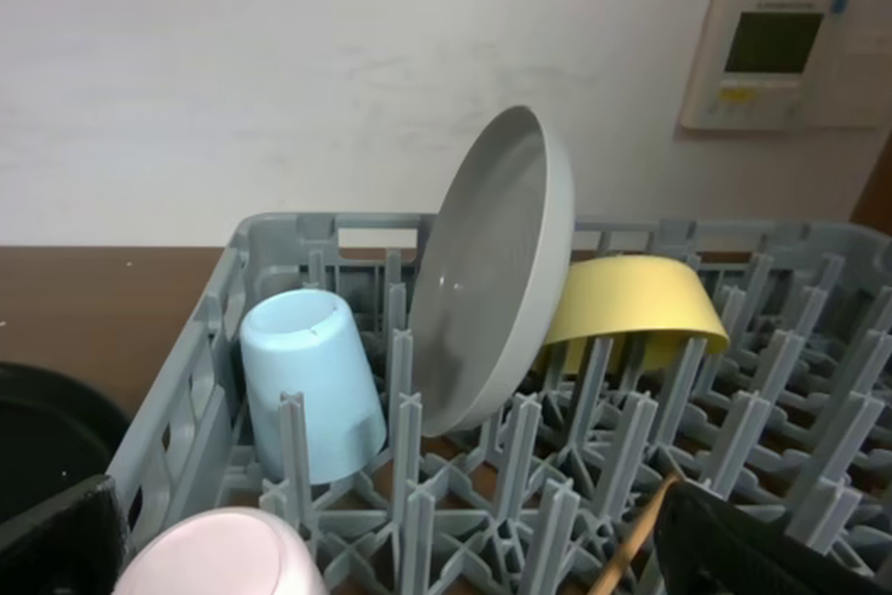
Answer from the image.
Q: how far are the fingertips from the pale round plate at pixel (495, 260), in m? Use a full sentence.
The separation between the fingertips and the pale round plate measures 0.266 m.
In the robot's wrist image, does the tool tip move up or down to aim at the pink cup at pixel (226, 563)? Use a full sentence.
In image space, the end effector points at the pink cup at pixel (226, 563) after moving down.
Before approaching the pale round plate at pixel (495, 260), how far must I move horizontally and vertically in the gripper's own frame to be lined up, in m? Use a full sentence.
It's 0.068 m to the right and 0.047 m down in the gripper's frame.
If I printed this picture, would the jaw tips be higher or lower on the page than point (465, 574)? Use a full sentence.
The jaw tips are higher in the picture.
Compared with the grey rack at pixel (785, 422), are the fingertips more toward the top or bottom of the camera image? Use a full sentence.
The fingertips are closer to the bottom edge than the grey rack at pixel (785, 422).
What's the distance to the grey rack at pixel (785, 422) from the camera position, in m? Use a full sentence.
From the lens, the grey rack is about 0.355 m away.
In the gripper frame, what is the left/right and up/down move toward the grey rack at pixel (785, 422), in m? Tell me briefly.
It's 0.261 m to the right and 0.146 m down.
